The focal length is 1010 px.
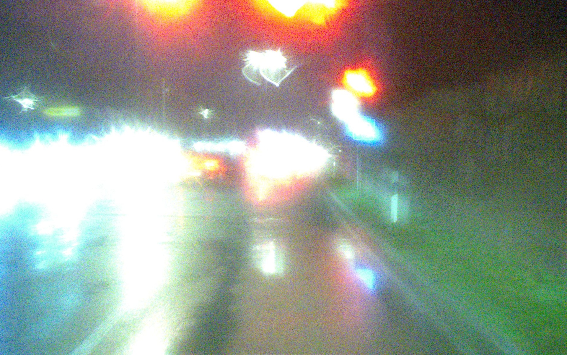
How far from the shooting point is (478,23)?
32.4 m

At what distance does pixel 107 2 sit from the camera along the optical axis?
37.6 metres

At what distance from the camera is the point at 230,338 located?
8.14 m

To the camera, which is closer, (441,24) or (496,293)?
(496,293)

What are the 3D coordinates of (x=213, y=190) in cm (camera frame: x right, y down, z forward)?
(-273, 67, 4019)

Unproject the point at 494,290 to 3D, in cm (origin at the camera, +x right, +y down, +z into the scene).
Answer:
(216, 117, 1029)

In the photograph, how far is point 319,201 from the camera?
94.4 ft

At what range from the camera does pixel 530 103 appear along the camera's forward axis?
12077mm

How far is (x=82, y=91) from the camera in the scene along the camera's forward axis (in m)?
38.0

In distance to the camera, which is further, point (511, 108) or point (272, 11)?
point (272, 11)

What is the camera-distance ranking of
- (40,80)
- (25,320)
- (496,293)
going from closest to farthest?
(25,320) → (496,293) → (40,80)

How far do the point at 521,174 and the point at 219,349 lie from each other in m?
6.01

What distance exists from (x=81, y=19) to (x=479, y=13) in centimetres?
1474

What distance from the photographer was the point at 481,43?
35.2 m

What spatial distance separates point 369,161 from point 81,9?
47.8ft

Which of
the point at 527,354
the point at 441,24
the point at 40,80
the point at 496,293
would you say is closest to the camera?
the point at 527,354

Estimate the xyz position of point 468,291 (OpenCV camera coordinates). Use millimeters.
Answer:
(1939, 1208, 10491)

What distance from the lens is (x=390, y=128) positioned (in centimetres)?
2867

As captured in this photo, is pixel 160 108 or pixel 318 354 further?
pixel 160 108

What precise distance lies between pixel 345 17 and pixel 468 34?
6180 mm

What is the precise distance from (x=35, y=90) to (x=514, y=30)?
17.6 m

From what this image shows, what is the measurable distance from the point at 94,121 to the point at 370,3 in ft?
45.8

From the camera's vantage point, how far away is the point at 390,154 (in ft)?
94.0
